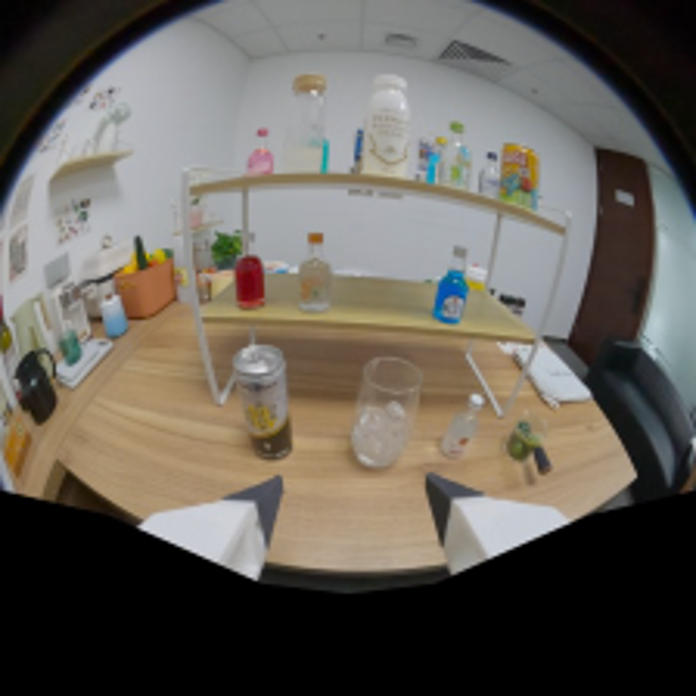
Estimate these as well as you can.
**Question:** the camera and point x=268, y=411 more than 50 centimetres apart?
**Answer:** nope

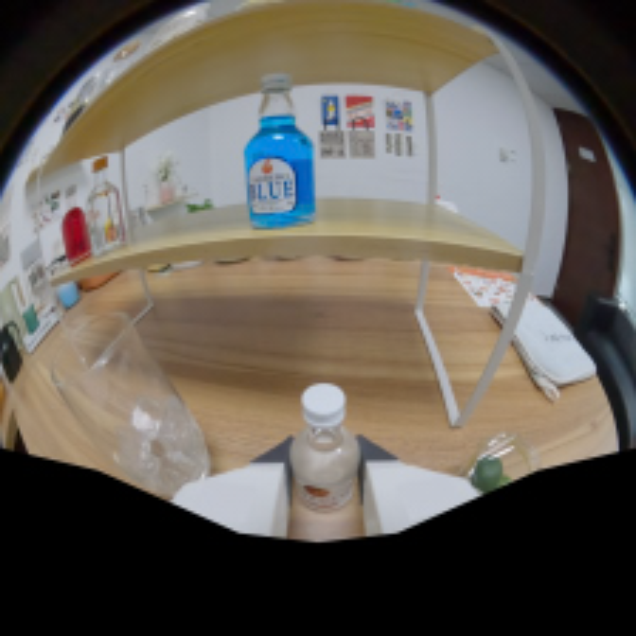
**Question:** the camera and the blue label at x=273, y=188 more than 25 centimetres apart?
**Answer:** nope

